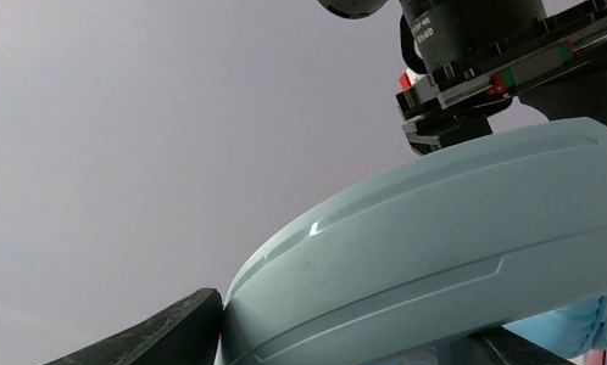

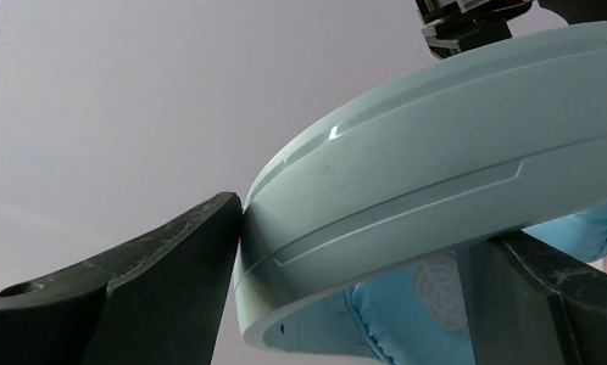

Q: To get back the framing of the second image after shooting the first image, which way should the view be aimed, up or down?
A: down
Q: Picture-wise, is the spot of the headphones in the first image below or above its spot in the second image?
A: below
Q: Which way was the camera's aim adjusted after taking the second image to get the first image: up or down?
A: up
